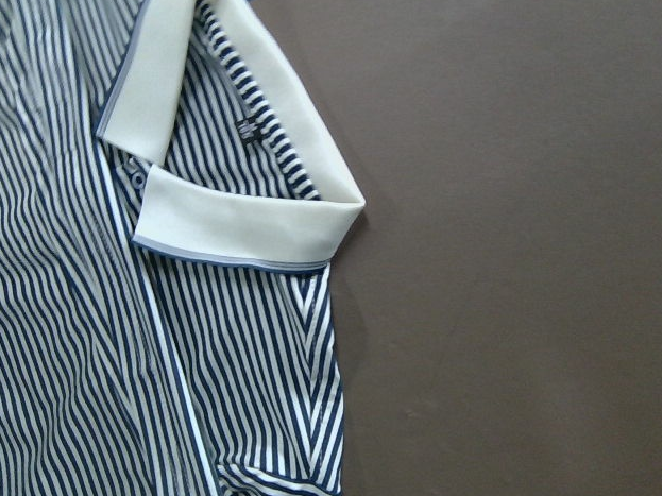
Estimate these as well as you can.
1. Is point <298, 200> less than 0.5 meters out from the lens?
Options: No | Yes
Yes
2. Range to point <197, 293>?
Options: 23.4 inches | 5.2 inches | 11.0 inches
11.0 inches
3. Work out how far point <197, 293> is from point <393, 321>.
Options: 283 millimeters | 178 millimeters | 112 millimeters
112 millimeters
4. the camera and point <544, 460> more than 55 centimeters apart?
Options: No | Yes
No
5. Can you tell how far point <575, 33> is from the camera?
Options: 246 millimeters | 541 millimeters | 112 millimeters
246 millimeters
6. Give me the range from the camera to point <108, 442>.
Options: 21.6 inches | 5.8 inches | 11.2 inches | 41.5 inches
11.2 inches
